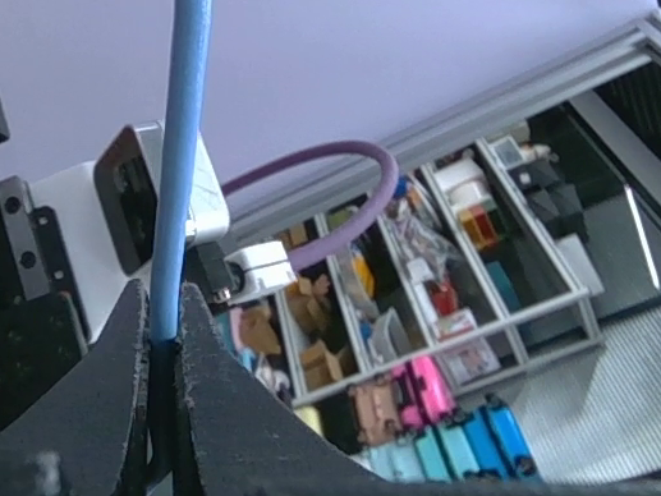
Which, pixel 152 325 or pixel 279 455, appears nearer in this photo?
pixel 279 455

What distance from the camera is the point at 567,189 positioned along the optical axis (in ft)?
16.003

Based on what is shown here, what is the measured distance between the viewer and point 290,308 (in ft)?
17.062

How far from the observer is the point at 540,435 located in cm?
451.3

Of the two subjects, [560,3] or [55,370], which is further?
[560,3]

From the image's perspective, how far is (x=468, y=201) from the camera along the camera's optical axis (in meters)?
5.149

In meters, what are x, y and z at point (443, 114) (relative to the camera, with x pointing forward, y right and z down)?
(0.871, 0.110, -0.137)

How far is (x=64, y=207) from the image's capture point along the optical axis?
0.280 meters

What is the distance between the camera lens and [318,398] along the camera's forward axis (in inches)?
180.37

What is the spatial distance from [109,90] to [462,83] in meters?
0.349

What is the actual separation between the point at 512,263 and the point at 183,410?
15.992 feet

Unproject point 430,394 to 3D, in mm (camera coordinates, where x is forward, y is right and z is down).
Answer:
(4378, 468, 721)

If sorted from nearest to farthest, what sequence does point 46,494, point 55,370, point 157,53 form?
point 46,494
point 55,370
point 157,53

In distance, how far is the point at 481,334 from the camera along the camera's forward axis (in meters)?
4.494

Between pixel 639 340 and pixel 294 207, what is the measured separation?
406.9cm

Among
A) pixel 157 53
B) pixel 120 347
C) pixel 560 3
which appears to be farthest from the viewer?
pixel 560 3

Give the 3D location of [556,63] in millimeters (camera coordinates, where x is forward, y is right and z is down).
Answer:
(861, 218, -184)

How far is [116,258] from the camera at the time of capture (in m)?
0.278

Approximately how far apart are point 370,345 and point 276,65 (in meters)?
3.994

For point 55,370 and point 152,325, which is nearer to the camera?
point 152,325

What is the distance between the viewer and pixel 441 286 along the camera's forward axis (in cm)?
487.5

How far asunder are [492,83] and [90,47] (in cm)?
40.0

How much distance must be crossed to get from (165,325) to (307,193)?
77.9cm
